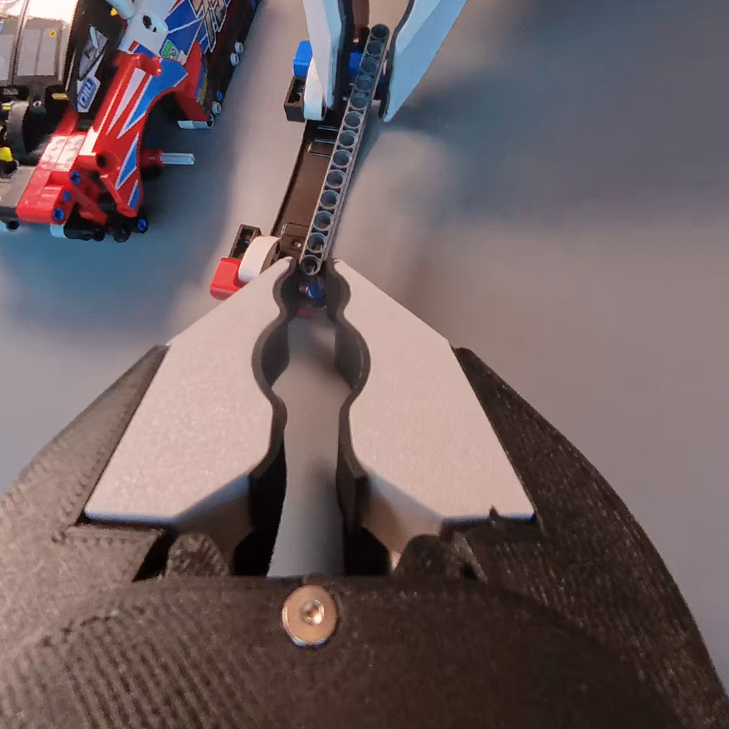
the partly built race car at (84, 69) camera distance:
15cm.
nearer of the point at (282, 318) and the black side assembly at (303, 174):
The point at (282, 318).
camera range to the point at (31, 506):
6cm.
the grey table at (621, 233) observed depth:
17cm.
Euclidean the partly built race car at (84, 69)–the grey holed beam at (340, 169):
10cm.
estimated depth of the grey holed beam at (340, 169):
15cm.
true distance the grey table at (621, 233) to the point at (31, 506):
19cm.
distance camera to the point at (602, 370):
16cm.
